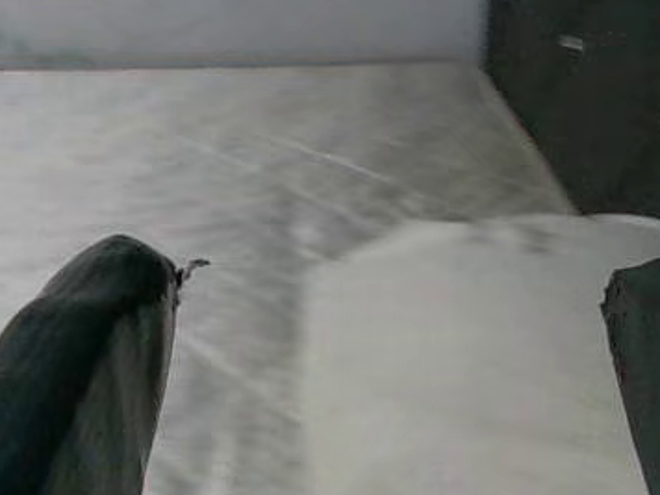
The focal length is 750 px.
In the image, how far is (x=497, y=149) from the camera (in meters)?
1.015

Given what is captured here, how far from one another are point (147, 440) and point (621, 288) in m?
0.065

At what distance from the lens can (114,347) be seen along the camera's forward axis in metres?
0.076

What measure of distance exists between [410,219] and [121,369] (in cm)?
80.2

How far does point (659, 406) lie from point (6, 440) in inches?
2.81

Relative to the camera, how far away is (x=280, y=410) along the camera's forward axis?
620mm

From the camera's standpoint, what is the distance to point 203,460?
0.576m

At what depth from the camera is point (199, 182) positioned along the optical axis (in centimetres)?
95.1

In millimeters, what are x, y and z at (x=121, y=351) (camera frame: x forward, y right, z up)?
(79, -22, -11)

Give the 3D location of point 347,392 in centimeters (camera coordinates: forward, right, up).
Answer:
(48.4, 1.2, -9.2)

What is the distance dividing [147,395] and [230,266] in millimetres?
709

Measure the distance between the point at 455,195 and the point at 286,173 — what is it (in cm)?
21.6

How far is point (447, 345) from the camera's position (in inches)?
18.03

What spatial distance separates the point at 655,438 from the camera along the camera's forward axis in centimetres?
9.2

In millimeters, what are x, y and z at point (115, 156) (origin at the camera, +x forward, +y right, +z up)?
(1012, -285, 122)

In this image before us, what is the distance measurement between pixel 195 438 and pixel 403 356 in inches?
8.38

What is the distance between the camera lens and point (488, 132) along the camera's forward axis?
41.71 inches

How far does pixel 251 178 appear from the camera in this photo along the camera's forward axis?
3.133 feet
